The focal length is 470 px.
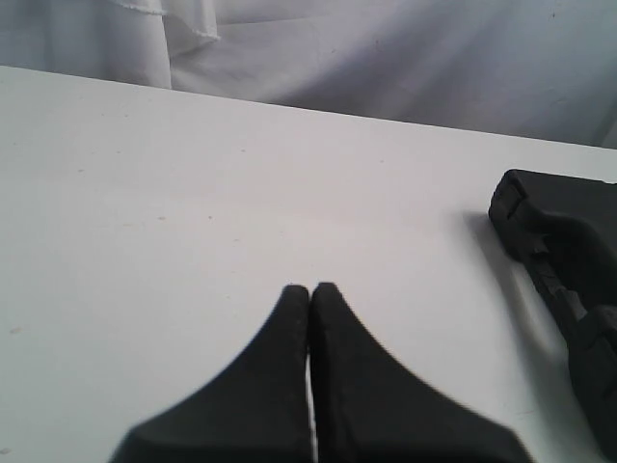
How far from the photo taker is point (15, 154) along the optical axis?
483mm

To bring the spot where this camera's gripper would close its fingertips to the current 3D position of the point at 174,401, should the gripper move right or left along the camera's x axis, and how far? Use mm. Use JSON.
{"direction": "left", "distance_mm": 80}

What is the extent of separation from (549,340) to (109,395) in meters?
0.308

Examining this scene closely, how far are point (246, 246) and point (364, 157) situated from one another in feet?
0.731

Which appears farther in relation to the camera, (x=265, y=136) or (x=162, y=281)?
(x=265, y=136)

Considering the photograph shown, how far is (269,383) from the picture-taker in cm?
7.1

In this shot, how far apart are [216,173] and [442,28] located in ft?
1.670

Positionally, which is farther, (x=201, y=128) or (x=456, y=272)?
(x=201, y=128)

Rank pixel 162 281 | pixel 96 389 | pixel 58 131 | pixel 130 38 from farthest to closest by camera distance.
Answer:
pixel 130 38, pixel 58 131, pixel 162 281, pixel 96 389

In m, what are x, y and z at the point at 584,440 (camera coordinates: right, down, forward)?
(0.171, 0.141, 0.294)

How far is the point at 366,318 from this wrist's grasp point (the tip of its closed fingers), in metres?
0.243

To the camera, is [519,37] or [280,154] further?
[519,37]

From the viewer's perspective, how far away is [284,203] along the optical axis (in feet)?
1.531

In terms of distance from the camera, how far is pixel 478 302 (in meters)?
0.384

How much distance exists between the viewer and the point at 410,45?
31.93 inches

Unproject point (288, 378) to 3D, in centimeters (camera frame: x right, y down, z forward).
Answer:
(-0.3, 2.6, 7.3)

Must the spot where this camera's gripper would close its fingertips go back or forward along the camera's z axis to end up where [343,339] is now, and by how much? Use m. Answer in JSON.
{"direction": "back", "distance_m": 0.032}

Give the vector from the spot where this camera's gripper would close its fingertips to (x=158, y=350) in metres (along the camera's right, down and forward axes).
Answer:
(-0.098, 0.059, 0.191)

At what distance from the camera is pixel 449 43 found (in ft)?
2.644

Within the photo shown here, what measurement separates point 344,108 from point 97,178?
1.693ft

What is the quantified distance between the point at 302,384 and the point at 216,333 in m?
0.268

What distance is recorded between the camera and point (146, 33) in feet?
2.564

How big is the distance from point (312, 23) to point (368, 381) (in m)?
0.815

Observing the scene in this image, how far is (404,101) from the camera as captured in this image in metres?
0.861

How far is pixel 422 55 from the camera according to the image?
0.818m

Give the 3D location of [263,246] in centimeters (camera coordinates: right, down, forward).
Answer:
(-3.7, 3.1, 40.8)

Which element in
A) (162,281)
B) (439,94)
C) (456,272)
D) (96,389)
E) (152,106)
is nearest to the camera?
(96,389)
